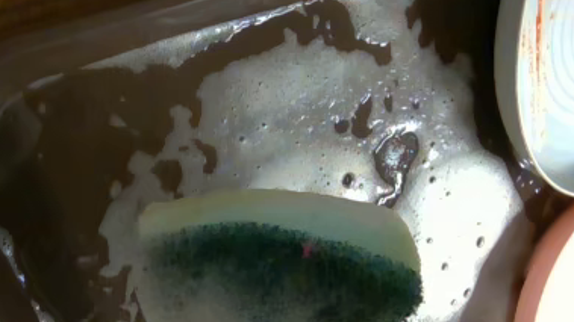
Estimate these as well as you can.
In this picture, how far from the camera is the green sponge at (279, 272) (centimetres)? Roughly 9.1cm.
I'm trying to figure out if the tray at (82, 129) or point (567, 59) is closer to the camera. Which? The tray at (82, 129).
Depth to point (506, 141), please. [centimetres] Roughly 24.6cm.
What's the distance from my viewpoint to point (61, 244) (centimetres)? Roughly 15.4cm.
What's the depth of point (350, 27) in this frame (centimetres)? Roughly 19.0cm.
